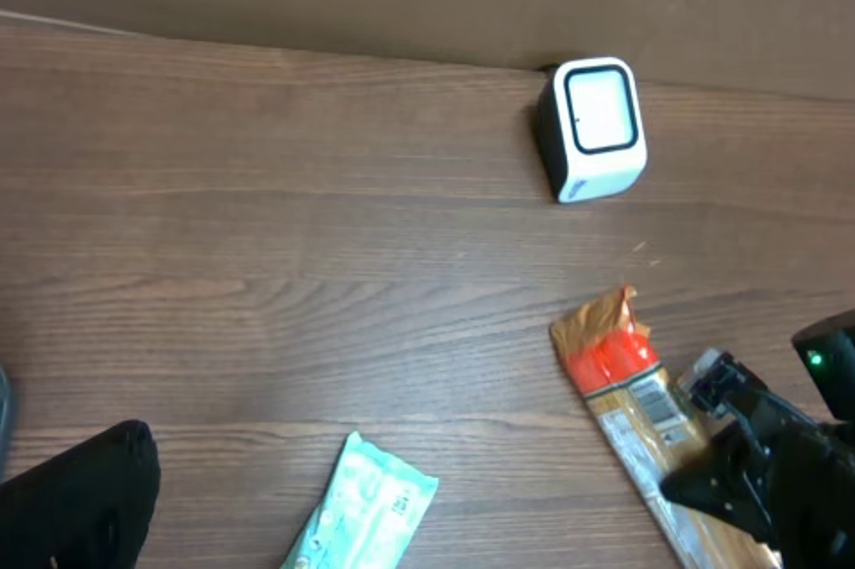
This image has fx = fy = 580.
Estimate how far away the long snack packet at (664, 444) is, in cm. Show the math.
Actual size ≈ 7.7 cm
Edge pixels: (625, 465), (703, 424)
Size in the image = √((703 - 625)² + (465 - 424)²) = 88 px
Distance from the camera = focal length × actual size / size in the image = 580 × 7.7 / 88 = 50.8 cm
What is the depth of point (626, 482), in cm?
52.6
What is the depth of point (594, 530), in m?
0.505
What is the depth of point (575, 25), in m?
0.609
